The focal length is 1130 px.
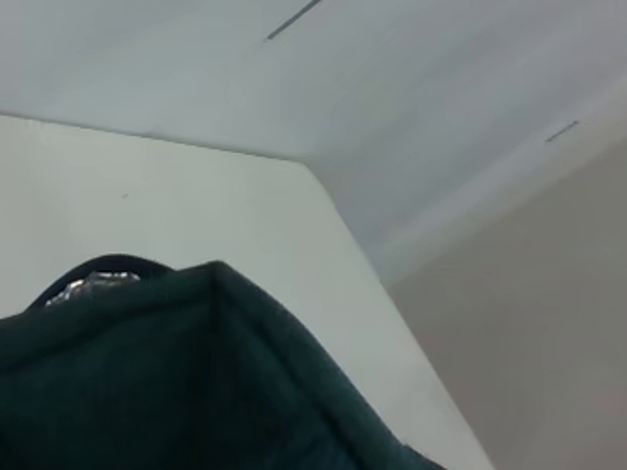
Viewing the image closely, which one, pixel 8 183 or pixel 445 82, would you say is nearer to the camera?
pixel 8 183

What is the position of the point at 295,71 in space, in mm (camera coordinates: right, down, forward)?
(-11, -105, 733)

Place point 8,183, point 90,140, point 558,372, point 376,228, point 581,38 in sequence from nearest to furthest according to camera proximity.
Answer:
point 8,183 < point 90,140 < point 581,38 < point 376,228 < point 558,372

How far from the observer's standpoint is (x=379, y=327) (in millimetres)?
866

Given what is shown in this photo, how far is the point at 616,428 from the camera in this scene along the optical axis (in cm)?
149.1

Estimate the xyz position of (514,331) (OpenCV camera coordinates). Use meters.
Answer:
(0.261, 0.126, 1.538)

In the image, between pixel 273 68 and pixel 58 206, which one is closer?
pixel 58 206

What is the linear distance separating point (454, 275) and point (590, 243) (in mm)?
178

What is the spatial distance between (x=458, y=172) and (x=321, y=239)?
377 mm

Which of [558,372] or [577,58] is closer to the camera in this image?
[577,58]

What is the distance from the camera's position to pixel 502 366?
5.068 feet

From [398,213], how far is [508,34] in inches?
15.16

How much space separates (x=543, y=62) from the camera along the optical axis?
3.287 ft

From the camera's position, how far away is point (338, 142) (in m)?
0.919

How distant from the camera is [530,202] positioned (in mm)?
1533

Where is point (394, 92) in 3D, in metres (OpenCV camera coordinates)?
(0.061, -0.109, 0.877)

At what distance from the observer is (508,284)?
1.541 m

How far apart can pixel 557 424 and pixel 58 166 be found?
106.2 cm

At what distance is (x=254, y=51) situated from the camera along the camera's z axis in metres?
0.669

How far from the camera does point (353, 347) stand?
0.798 meters

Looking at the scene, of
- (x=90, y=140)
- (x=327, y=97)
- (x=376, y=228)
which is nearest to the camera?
(x=90, y=140)

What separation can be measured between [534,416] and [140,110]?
99.8 centimetres

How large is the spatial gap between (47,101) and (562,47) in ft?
1.771
